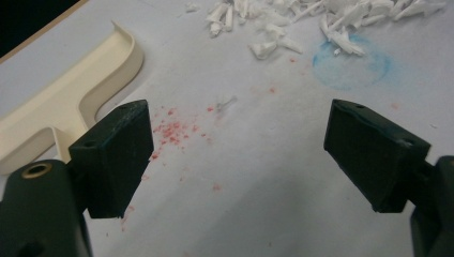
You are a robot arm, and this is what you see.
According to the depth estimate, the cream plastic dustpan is 22.1 cm from the camera.
